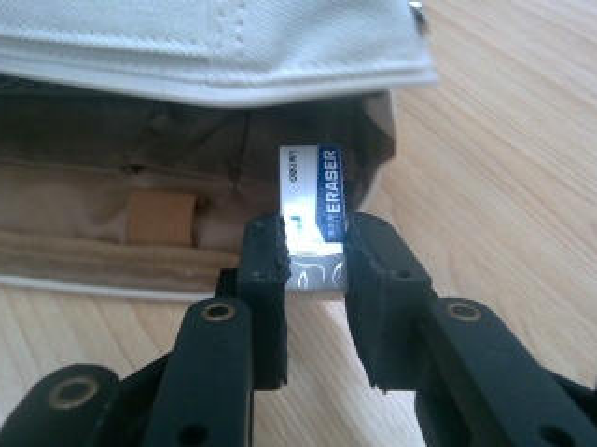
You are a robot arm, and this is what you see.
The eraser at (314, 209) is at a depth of 9.9 centimetres.
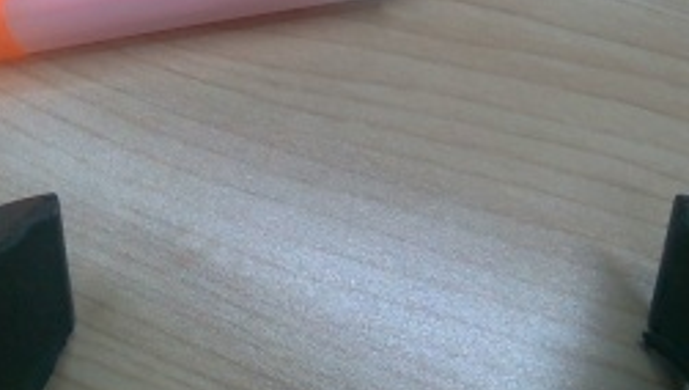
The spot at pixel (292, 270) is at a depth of 10.1 centimetres.
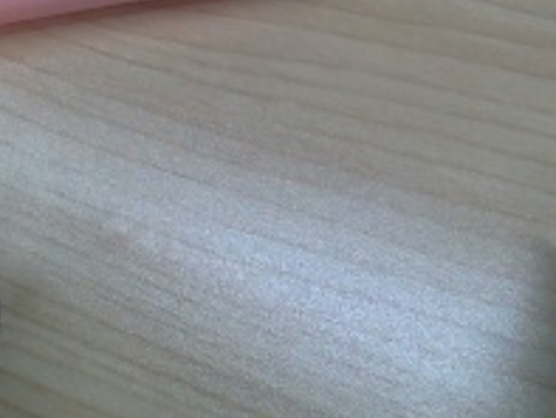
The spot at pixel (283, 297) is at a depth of 10.0 centimetres.
